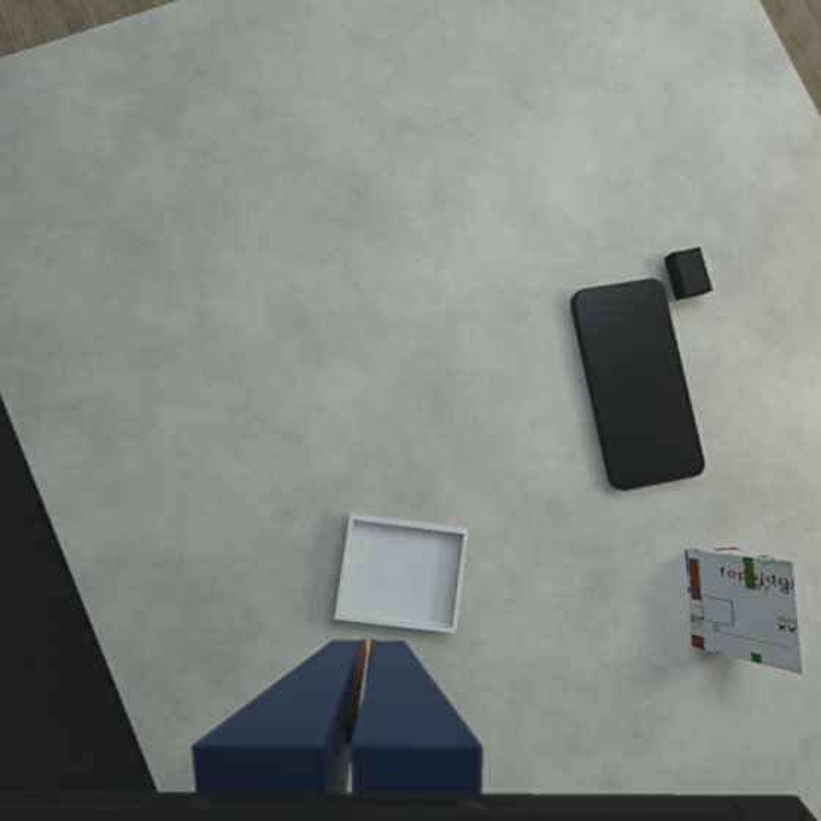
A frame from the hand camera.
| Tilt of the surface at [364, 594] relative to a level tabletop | 0 deg |
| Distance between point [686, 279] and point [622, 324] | 6 centimeters |
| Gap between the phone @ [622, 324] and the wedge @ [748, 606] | 5 centimeters |
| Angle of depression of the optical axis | 83 deg |
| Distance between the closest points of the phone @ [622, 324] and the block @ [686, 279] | 1 centimeter |
